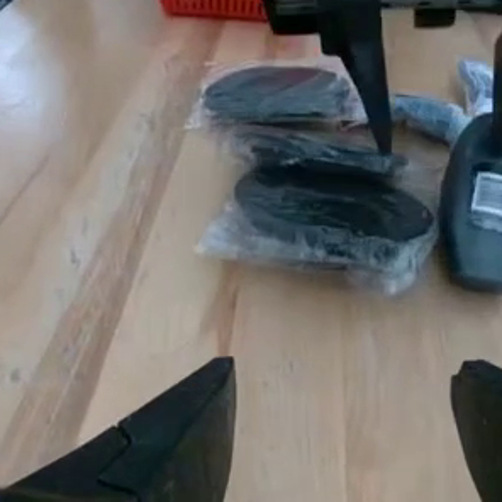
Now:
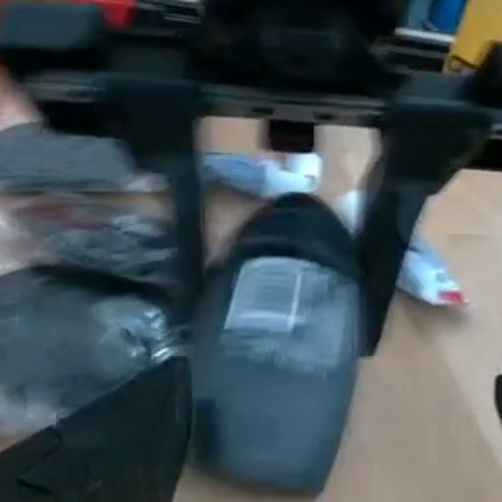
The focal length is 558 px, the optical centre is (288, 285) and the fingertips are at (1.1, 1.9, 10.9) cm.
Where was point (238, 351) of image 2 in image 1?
[475, 222]
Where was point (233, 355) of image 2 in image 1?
[473, 223]
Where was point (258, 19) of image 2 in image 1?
out of view
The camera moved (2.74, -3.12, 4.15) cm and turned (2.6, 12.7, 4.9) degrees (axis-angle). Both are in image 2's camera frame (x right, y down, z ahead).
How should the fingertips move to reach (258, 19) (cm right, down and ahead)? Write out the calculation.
Same point in image 1: out of view, so can't triangulate
Depth ~ 15.4 cm
Right of the camera = (x - centre x) * depth / focal length = (258 - 288) * 15.4 / 558 = -0.8 cm
Down from the camera = (y - centre y) * depth / focal length = (19 - 285) * 15.4 / 558 = -7.3 cm
Offset = (right, down, depth) - fingertips = (-0.8, -7.3, 15.4) - (1.1, 1.9, 10.9) = (-1.9, -9.2, 4.5) cm
If I closed now, would that point be between the fingertips? no
